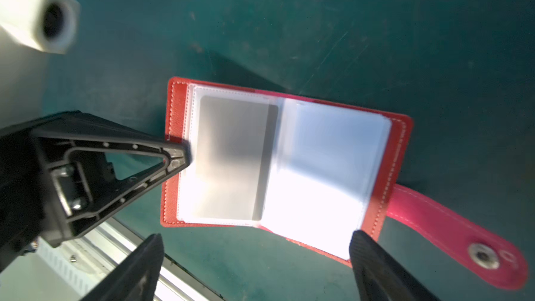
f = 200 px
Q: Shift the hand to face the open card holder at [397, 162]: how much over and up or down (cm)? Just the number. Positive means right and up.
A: (9.1, 1.9)
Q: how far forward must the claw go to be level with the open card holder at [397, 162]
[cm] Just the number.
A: 4.2
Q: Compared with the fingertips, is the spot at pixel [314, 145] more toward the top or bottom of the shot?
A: top
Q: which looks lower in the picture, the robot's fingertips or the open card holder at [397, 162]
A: the robot's fingertips
